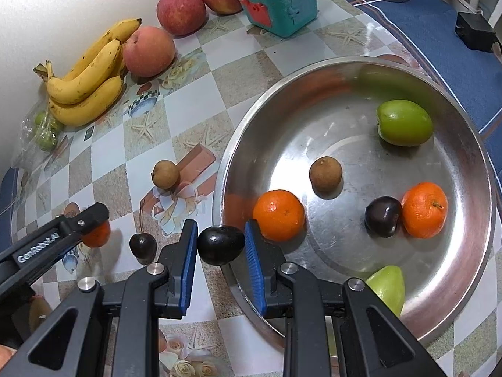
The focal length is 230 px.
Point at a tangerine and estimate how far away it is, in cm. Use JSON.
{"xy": [279, 215], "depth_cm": 14.1}
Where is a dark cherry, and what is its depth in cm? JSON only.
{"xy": [220, 245], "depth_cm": 10.9}
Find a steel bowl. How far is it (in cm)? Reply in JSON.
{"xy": [320, 110], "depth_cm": 17.5}
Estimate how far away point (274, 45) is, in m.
0.223
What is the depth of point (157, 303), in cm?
6.5
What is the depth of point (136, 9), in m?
0.299
